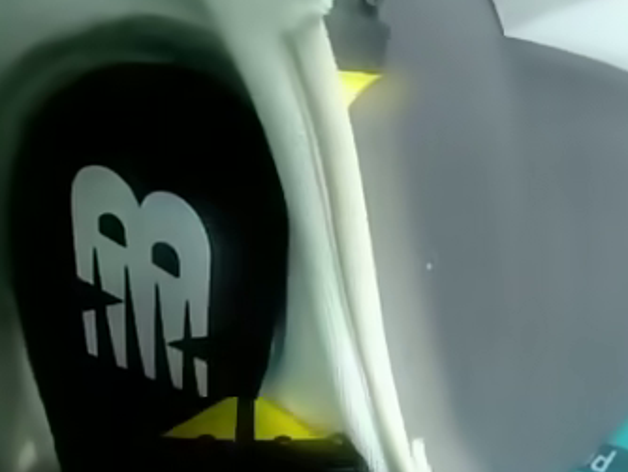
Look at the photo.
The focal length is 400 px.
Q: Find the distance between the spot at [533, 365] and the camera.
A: Roughly 7.7 inches.
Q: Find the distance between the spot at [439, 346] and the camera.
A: Roughly 6.5 inches.
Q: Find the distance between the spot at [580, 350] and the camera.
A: Roughly 8.6 inches.
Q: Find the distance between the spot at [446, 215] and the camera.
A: Roughly 6.4 inches.
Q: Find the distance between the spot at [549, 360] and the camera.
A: Roughly 8.0 inches.
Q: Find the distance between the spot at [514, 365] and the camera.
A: Roughly 7.4 inches.
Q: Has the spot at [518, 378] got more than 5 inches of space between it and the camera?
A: Yep
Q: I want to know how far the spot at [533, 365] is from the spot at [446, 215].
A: About 4.5 inches.
